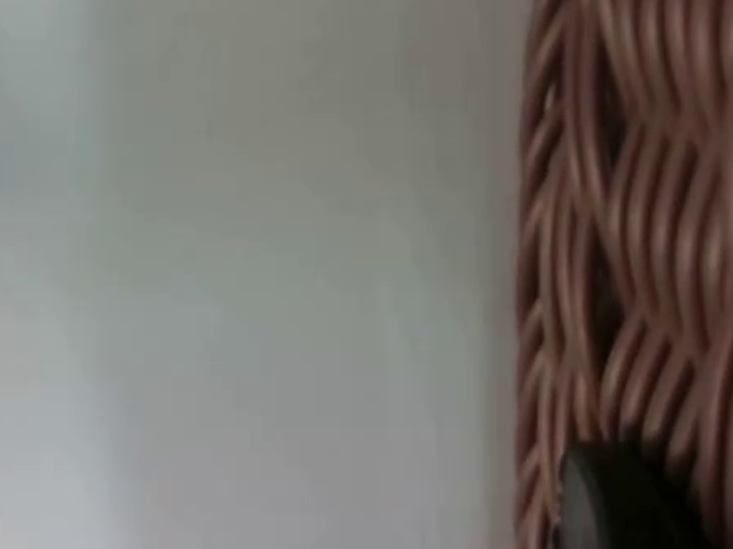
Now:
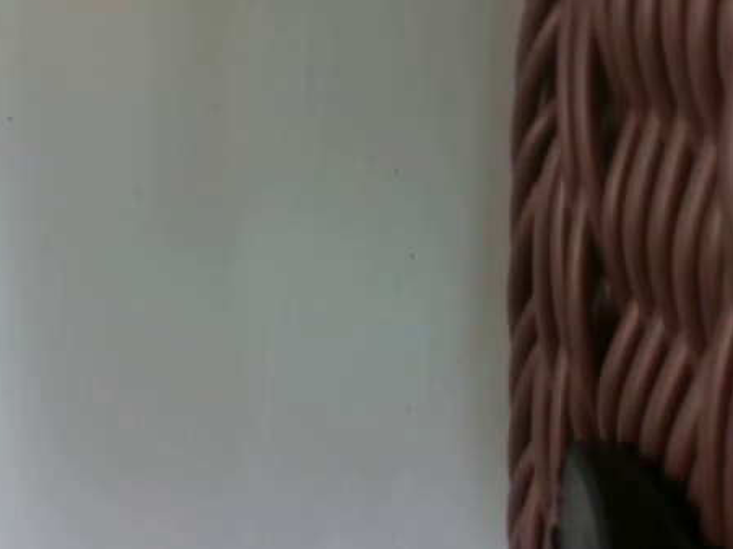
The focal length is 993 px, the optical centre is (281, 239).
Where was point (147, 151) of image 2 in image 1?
out of view
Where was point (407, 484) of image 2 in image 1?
out of view
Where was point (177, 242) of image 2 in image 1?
out of view
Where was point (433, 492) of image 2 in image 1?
out of view
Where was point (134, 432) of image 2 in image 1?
out of view
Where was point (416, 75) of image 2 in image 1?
out of view
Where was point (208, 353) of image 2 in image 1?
out of view
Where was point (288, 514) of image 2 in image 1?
out of view
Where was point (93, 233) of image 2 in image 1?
out of view
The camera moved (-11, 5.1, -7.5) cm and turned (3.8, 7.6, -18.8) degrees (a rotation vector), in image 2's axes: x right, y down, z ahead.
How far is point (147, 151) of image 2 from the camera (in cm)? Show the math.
In image 1: out of view, so can't triangulate
Estimated depth ≈ 21.1 cm
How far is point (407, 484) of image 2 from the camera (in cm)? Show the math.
In image 1: out of view, so can't triangulate
Estimated depth ≈ 25.6 cm
